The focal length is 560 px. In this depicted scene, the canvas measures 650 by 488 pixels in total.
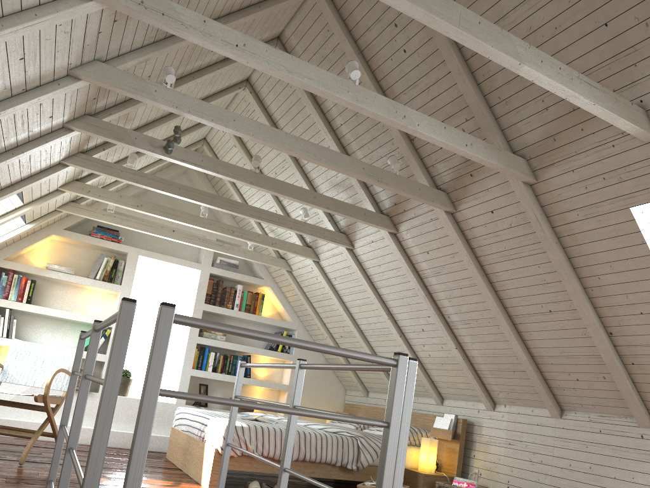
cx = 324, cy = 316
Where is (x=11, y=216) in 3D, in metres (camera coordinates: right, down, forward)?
(-2.17, -0.69, 3.87)

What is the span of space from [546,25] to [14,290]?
14.8 feet

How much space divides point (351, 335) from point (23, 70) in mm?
3598

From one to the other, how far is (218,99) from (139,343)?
2650 millimetres

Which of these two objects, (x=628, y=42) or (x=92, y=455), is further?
(x=628, y=42)

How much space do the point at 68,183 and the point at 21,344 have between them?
1.22 meters

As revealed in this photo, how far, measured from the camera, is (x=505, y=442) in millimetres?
3983

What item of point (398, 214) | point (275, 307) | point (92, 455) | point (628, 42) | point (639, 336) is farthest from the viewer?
point (275, 307)

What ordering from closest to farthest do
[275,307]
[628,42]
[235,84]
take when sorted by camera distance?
[628,42] → [235,84] → [275,307]

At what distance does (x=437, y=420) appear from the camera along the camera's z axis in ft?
14.7

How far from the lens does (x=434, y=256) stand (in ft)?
12.0

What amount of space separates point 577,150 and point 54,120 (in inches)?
98.7

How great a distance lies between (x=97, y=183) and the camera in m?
4.51

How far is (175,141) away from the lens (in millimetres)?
2793

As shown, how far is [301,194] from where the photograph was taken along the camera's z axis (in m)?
3.49

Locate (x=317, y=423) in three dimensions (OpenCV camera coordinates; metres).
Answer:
(-0.06, 0.85, 4.45)

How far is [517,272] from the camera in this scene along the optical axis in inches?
126

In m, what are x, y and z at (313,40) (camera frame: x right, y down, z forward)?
(-0.07, -1.65, 3.33)

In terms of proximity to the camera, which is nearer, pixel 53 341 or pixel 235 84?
pixel 235 84

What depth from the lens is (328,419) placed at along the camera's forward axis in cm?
143

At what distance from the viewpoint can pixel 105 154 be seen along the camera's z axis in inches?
152

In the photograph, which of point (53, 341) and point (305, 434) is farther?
point (53, 341)

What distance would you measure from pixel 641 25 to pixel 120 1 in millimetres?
1841
